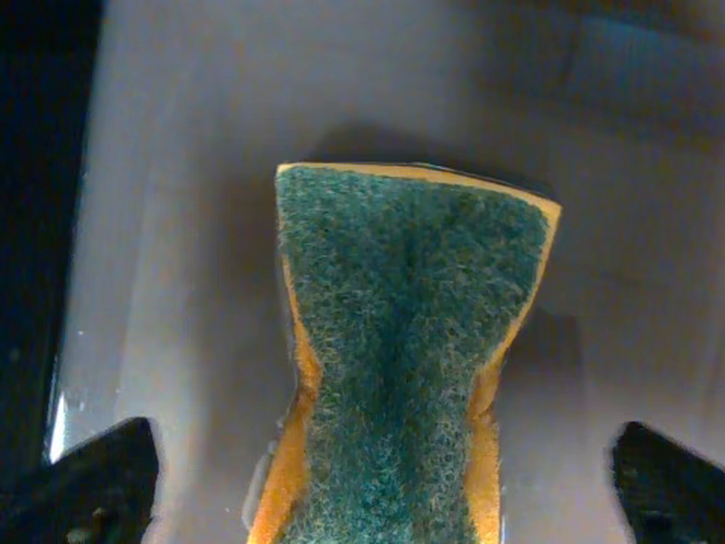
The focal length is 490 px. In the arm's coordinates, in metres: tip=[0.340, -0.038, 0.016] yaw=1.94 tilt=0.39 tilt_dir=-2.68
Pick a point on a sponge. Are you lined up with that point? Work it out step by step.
Sponge: at (414, 242)
Spot straight below the gripper: (380, 446)
Offset right in the image ≈ 0.007 m
Offset up in the image ≈ 0.039 m
Image right, in the arm's axes = (cos(yaw), sin(yaw)) = (cos(1.94), sin(1.94)) = (-0.361, 0.933)
Image up, in the arm's axes = (-sin(yaw), cos(yaw)) = (-0.933, -0.361)
Move = offset right * image right + offset up * image up = 0.007 * (-0.361, 0.933) + 0.039 * (-0.933, -0.361) = (-0.039, -0.008) m
Goal = tip + move = (0.340, -0.038) + (-0.039, -0.008) = (0.301, -0.046) m
Length of the move = sqrt((-0.039)^2 + (-0.008)^2) = 0.040 m
Lined up (within 0.02 m)? 0.040 >= 0.02, so no
